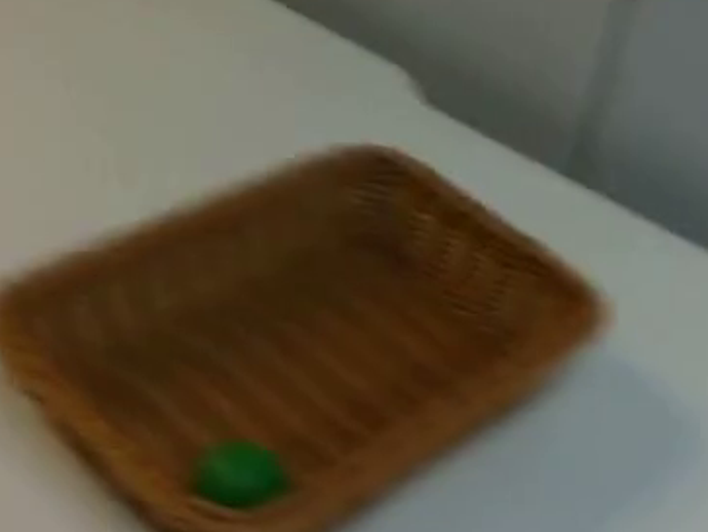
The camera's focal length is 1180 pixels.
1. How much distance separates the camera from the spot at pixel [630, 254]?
Depth: 32.2 in.
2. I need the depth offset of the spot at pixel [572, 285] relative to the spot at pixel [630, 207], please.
About -10.2 in.
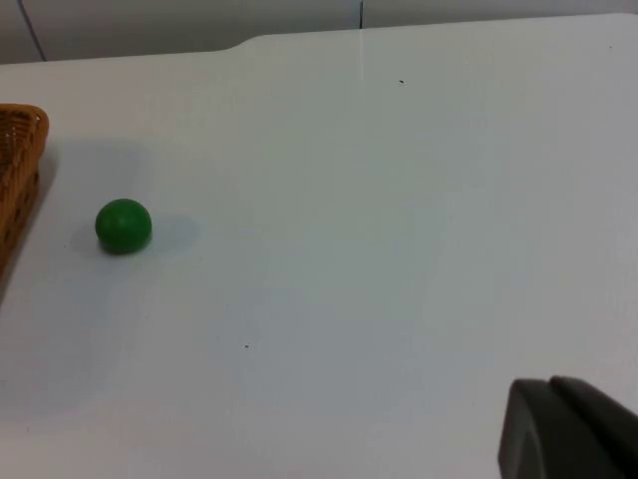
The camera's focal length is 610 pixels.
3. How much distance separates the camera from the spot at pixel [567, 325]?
Depth: 18.1 in.
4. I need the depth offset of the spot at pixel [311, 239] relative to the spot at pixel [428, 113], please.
About -4.5 in.
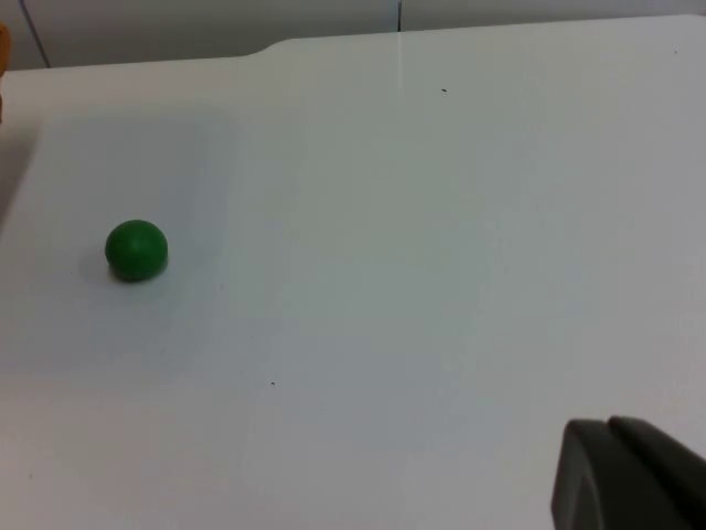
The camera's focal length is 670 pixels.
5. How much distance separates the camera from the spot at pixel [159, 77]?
Depth: 27.5 in.
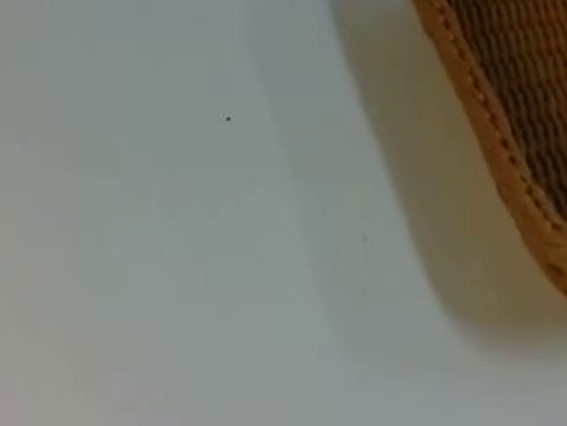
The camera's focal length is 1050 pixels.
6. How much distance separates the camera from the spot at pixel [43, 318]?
Depth: 19.5 in.
